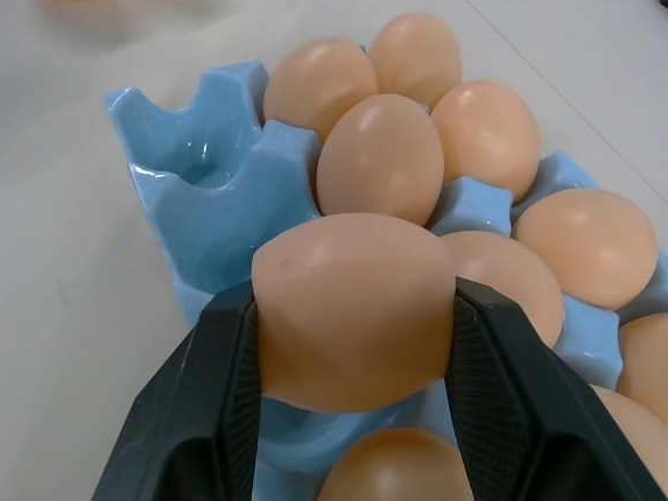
How far away does the spot at pixel column 316, row 259 sit from the point where this was shot?

8.0 centimetres

How far away does the carton seen at column 198, row 168 sit from the point where this was shot?

17.5 centimetres

How far away does the spot at pixel column 394, row 288 sit from the point where this was shot?

8.0 centimetres

